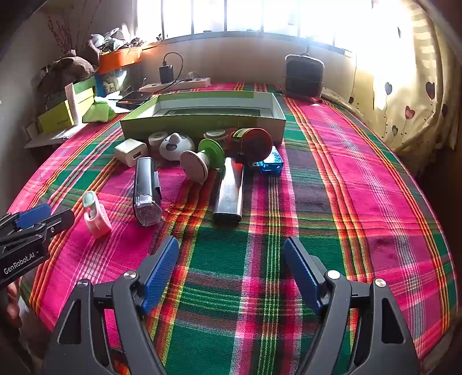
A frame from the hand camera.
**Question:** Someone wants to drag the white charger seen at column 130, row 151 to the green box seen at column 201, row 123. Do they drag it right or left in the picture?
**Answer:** Right

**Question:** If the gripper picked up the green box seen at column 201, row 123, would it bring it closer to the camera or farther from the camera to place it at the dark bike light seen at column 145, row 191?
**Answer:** Closer

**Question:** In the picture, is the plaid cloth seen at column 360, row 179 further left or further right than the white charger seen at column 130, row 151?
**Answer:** Right

